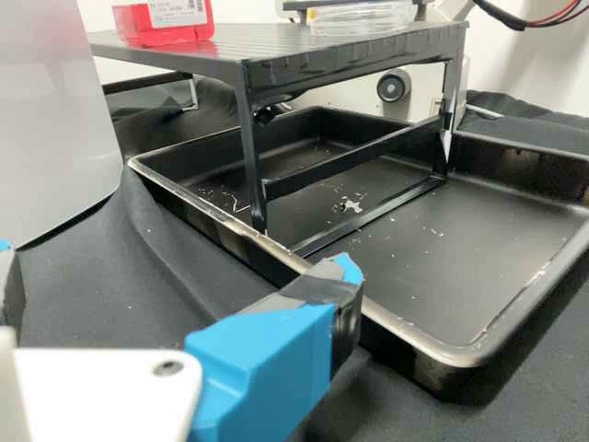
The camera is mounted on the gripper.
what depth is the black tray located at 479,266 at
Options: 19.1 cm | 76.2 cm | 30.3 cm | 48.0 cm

30.3 cm

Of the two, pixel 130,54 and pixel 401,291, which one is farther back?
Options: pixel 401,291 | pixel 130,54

pixel 130,54

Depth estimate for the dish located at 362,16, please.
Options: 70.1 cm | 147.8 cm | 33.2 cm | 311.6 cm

33.2 cm

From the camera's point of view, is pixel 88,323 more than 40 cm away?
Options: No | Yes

No

